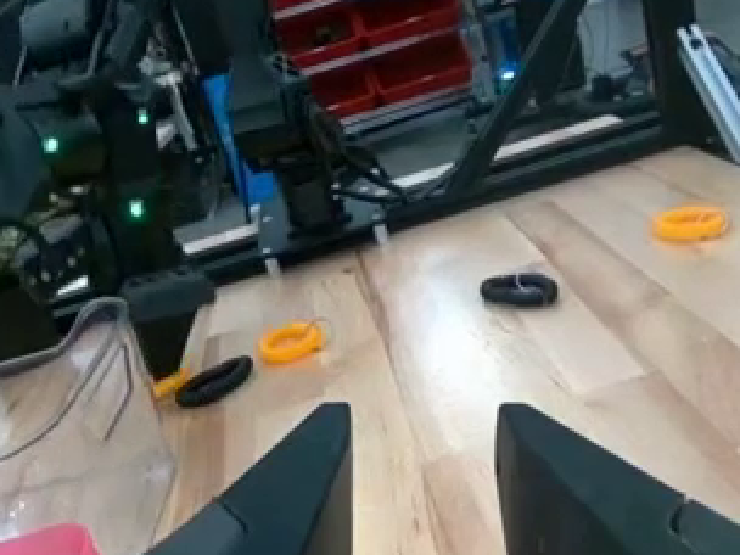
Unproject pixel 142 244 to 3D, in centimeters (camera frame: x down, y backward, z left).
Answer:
(-2.1, -51.8, 15.0)

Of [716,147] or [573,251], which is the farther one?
[716,147]

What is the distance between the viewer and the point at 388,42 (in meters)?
3.56

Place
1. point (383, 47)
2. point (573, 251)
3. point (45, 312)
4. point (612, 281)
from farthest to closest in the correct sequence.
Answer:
point (383, 47), point (45, 312), point (573, 251), point (612, 281)

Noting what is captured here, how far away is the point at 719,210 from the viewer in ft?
2.01

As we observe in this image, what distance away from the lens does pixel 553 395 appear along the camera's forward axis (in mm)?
441

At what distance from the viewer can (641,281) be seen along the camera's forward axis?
53.7 cm

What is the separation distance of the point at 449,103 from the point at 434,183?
2.87 metres

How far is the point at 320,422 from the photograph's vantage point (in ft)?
0.32

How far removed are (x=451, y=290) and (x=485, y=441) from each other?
0.665 ft

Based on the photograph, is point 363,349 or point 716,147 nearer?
point 363,349

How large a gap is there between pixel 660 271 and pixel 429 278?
0.587 ft

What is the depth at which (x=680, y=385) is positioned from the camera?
417 mm

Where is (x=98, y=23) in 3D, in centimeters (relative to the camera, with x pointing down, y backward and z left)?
(-16.2, -50.3, 17.3)

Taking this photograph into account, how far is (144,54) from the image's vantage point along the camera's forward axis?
1.732 ft

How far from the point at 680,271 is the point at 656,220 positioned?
0.09m

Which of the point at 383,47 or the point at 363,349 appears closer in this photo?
the point at 363,349

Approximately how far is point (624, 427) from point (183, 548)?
0.37m

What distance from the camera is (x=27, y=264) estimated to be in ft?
1.66

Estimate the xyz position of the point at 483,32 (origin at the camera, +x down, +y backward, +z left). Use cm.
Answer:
(-108.8, -356.2, -50.4)

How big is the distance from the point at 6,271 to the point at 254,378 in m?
0.25

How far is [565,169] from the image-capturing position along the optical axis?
0.77m

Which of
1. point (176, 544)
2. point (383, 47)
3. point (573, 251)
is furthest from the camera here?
point (383, 47)
